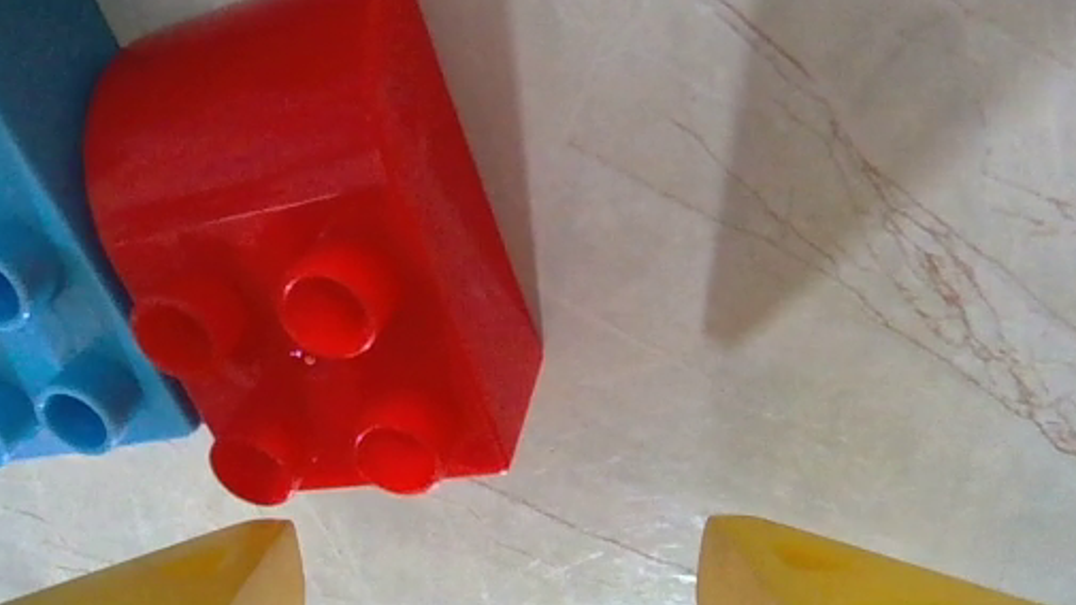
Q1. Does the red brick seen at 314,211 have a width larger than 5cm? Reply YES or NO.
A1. NO.

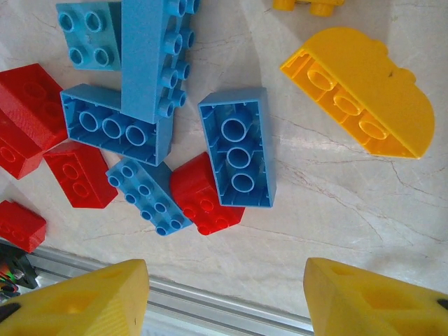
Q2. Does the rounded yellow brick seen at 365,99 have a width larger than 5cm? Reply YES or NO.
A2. NO.

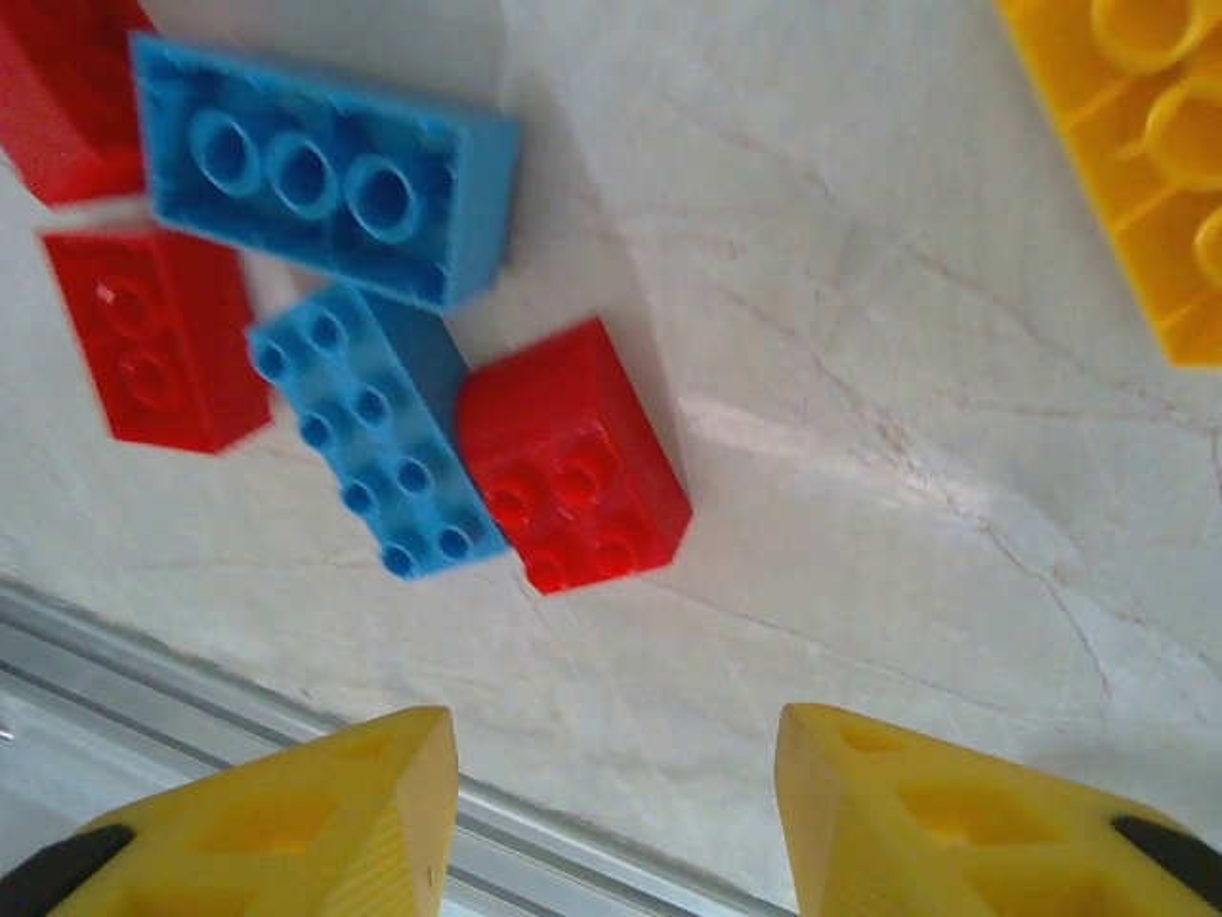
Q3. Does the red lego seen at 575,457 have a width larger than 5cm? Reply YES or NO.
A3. NO.

